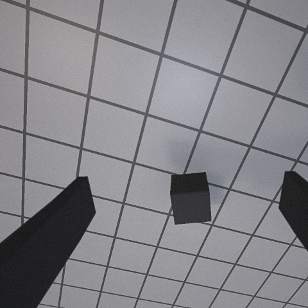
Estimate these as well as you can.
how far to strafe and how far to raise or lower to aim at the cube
right 0.4cm, down 3.6cm
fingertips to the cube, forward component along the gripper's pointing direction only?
4.6cm
